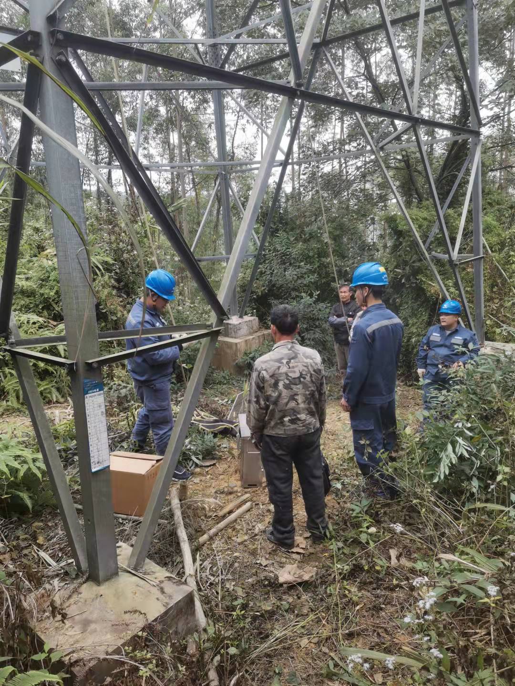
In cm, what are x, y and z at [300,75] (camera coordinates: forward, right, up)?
(289, 29, 180)

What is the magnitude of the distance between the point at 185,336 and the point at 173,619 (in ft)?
5.02

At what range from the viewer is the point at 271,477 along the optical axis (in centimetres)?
352

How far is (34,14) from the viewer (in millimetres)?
1843

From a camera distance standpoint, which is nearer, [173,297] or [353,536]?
[353,536]

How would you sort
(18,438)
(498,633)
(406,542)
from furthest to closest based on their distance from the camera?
1. (18,438)
2. (406,542)
3. (498,633)

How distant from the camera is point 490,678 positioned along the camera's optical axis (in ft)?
5.38

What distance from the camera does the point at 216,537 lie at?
3.74 meters

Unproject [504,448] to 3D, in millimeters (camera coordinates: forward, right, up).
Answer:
(3004, 1723, -738)

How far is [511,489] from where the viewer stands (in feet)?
9.37

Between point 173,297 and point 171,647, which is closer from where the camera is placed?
point 171,647

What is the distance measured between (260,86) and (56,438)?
4526 mm

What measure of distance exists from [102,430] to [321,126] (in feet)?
44.5

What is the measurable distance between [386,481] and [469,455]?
2.39ft

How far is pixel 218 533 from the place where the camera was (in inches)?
149

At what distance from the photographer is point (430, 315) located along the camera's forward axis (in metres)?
9.16

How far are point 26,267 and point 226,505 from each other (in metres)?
6.54

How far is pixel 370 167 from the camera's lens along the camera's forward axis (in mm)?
11602

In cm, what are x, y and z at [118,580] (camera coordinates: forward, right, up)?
(241, -78, -134)

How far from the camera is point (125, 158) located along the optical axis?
2051mm

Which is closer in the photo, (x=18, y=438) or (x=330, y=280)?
(x=18, y=438)

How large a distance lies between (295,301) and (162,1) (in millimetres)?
14756

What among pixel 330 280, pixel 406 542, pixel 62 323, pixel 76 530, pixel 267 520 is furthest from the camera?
pixel 330 280
